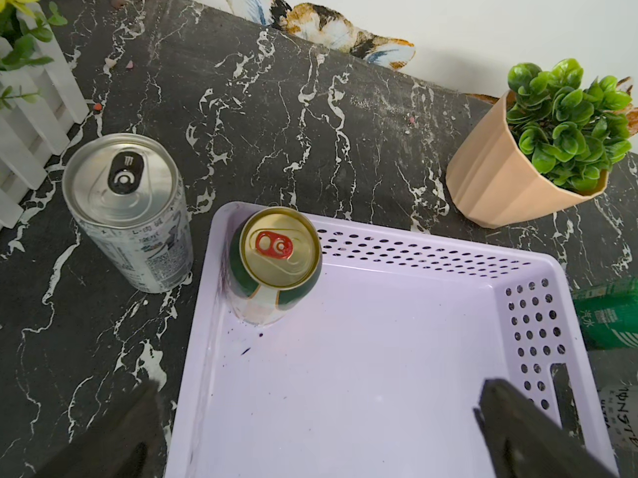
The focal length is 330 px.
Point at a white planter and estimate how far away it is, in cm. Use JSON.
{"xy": [12, 145], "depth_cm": 25.2}
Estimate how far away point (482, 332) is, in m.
0.372
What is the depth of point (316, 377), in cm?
30.2
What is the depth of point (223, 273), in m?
0.253
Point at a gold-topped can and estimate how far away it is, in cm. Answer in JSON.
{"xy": [272, 264], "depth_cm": 21.5}
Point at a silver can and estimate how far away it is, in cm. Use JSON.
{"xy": [124, 188], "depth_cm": 17.7}
